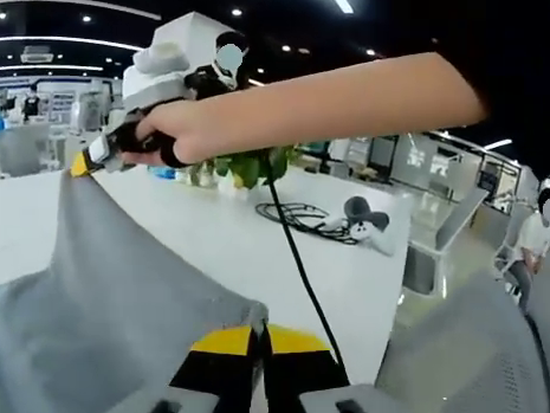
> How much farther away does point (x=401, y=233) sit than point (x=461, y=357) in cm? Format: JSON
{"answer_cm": 65.3}
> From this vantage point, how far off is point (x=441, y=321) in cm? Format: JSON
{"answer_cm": 24.8}
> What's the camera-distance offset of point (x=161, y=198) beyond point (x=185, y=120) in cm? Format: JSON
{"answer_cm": 49.0}
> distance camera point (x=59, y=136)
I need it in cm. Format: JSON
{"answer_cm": 180.8}
